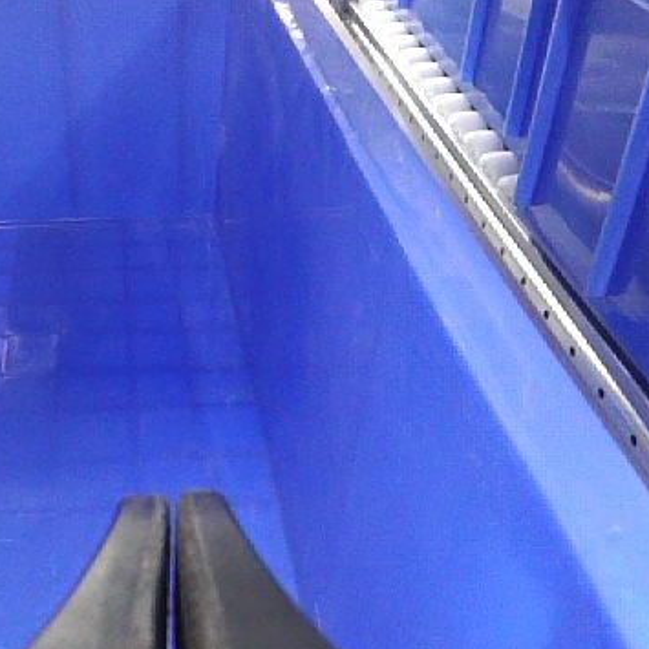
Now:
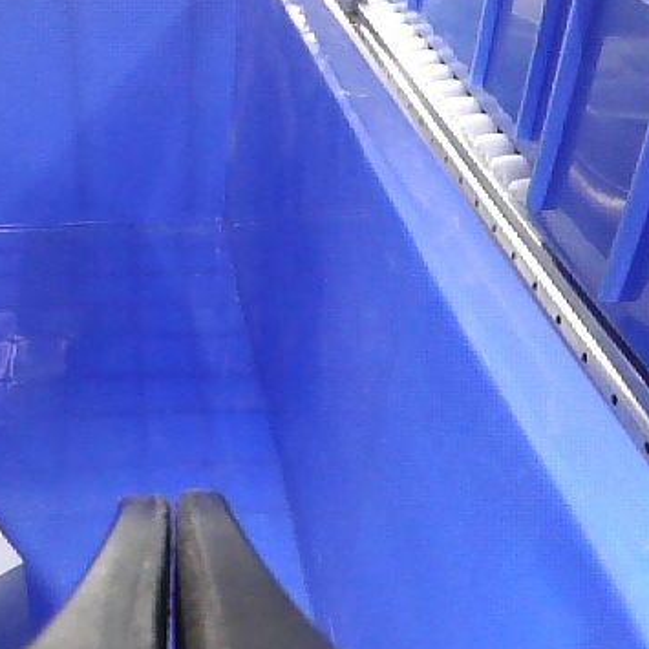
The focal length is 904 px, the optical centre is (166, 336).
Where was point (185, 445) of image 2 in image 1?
[176, 439]
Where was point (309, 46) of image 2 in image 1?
[296, 42]
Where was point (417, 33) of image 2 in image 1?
[408, 31]
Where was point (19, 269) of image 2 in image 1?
[11, 265]
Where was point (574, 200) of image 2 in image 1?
[562, 195]
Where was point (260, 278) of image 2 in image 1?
[250, 274]
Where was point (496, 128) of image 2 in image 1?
[485, 125]
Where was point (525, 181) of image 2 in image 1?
[514, 177]
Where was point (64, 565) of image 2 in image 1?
[58, 560]
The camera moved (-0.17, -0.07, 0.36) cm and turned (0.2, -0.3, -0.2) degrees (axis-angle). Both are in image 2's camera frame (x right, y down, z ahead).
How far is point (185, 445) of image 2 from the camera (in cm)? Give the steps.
In image 1: (176, 439)
Lens distortion: small
Without the rotation = (176, 439) rotated by (-0.2, 0.3, 0.2) degrees = (180, 442)
Disparity in x = 180 - 185 = -5 px, too small to triangulate
Depth by eye ≈ 39.5 cm
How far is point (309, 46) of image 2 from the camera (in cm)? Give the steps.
In image 1: (296, 42)
Lens distortion: small
Without the rotation = (296, 42) rotated by (-0.2, 0.3, 0.2) degrees = (302, 46)
Disparity in x = 302 - 309 = -7 px, too small to triangulate
Depth by eye ≈ 32.0 cm
